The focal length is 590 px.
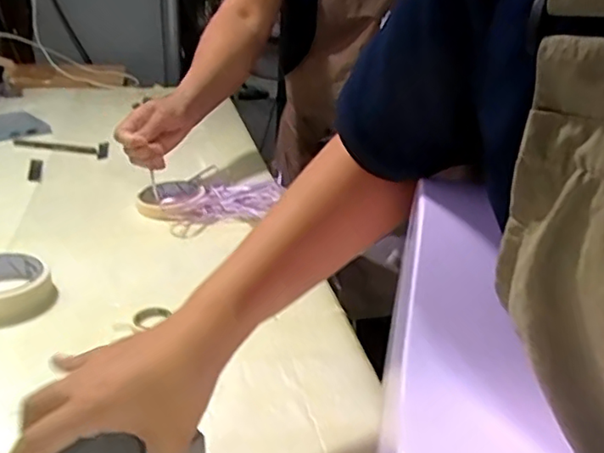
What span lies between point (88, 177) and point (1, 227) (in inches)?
7.40

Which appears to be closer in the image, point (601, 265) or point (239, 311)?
point (601, 265)

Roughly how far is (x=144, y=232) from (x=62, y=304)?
178 millimetres

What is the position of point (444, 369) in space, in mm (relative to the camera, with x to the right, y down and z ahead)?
(61, 61, 249)

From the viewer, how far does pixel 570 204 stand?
18.2 cm

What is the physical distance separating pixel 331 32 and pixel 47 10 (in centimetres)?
74.2

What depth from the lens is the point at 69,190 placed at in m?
0.837

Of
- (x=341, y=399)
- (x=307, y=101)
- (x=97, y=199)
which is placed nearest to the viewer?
(x=341, y=399)

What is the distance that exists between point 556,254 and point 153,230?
0.591m

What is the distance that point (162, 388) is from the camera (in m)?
0.325

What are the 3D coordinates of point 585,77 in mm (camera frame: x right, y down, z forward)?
(83, -44, 170)

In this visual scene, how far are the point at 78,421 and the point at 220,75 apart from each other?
594 mm

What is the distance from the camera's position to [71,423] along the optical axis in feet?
1.060

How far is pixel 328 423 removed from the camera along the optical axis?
438mm

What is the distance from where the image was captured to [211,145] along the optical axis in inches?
43.30

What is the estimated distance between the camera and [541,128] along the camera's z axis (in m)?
0.185

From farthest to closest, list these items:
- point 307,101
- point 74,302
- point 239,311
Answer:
point 307,101
point 74,302
point 239,311

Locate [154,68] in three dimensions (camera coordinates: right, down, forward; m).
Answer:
(-0.391, -0.420, 1.571)

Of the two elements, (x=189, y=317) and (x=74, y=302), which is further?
(x=74, y=302)

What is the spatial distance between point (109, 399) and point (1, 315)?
0.882 ft

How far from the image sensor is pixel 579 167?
0.583ft

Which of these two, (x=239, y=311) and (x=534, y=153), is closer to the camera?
(x=534, y=153)

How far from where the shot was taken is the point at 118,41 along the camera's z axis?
1486 mm
